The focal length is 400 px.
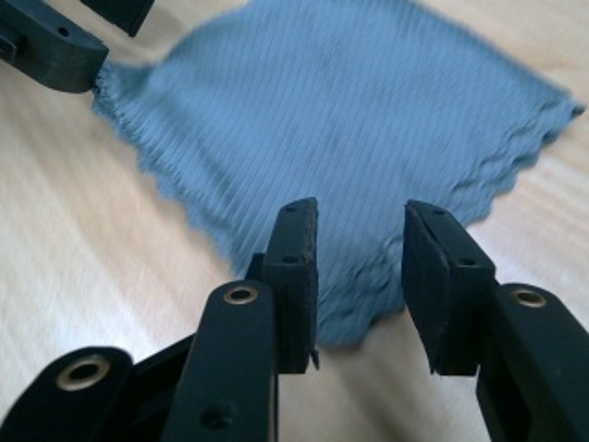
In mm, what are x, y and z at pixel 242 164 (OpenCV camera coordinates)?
(-16, -17, 124)

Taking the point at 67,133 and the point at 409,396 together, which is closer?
the point at 409,396

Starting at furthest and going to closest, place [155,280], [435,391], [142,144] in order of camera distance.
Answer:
[142,144] → [155,280] → [435,391]

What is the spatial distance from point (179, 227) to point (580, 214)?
0.412ft

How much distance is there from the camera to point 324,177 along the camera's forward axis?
4.91 inches

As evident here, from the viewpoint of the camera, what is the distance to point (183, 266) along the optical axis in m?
0.123

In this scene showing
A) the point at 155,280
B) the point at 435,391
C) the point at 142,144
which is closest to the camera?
the point at 435,391

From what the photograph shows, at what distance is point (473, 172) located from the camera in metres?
0.127

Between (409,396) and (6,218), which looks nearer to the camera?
(409,396)

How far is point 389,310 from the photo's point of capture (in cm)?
10.7

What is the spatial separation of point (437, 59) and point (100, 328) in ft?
0.484

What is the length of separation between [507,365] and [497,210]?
7.1 cm

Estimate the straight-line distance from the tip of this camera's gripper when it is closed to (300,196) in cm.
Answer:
2.2

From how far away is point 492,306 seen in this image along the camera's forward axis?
0.215ft

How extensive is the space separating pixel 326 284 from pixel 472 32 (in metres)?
0.126

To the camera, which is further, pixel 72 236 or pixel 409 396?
pixel 72 236

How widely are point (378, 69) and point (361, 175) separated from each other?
4.8 cm

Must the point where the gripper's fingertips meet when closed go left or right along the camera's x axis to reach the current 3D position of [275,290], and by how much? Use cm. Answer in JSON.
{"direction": "left", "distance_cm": 2.2}

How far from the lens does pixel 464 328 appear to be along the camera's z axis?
0.070m

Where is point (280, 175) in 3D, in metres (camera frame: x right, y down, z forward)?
(-0.004, -0.013, 0.120)

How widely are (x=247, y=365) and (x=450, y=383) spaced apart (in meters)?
0.068

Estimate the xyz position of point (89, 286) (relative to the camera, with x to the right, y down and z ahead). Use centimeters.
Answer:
(-6.0, 1.9, 12.4)

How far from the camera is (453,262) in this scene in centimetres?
6.9

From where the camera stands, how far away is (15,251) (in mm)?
132

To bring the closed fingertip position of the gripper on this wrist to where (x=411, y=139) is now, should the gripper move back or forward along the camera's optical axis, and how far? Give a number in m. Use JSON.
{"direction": "forward", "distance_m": 0.025}

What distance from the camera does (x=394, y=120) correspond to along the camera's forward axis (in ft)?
0.460

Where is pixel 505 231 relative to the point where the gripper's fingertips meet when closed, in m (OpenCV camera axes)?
(0.046, -0.003, 0.005)
